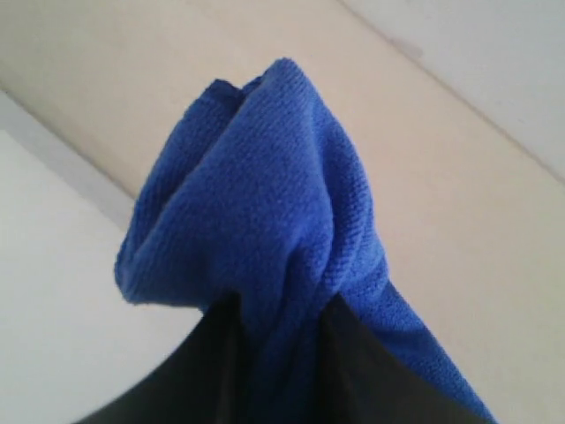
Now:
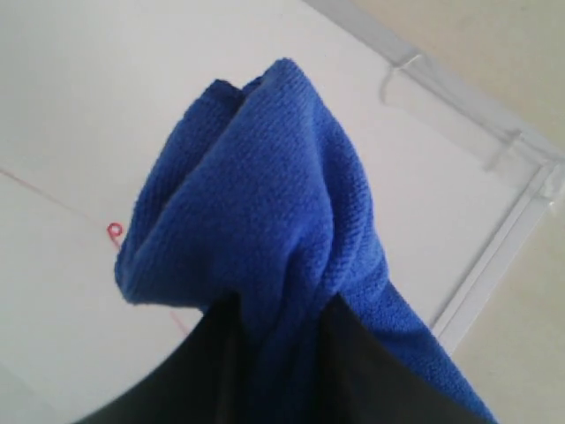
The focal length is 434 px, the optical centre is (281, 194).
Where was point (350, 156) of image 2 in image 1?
on the gripper
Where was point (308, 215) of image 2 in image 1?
moved
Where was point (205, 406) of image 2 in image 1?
on the gripper
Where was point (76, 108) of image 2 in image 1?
out of view
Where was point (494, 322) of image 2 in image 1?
out of view
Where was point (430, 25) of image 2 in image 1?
hidden
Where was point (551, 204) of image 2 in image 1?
out of view
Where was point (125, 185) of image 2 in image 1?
out of view
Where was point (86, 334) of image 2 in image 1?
out of view
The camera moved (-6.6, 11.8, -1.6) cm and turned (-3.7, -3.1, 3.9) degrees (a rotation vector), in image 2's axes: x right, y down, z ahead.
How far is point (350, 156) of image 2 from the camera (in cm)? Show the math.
Same point in image 1: it moves with the camera, so can't triangulate
Depth ≈ 10.3 cm
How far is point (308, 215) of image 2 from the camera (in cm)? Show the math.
Same point in image 1: it moved, so can't triangulate
Depth ≈ 9.2 cm
